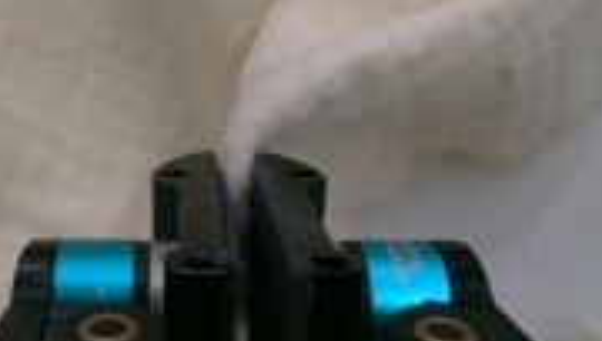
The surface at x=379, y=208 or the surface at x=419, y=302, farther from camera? The surface at x=379, y=208
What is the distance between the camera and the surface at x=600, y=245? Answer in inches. 7.0 inches
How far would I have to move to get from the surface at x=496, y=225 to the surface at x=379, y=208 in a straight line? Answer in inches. 1.1 inches
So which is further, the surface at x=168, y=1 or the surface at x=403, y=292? The surface at x=168, y=1
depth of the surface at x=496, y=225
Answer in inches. 6.8 inches
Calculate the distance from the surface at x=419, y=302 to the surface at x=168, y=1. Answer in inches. 4.3 inches
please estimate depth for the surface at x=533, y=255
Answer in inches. 6.7 inches
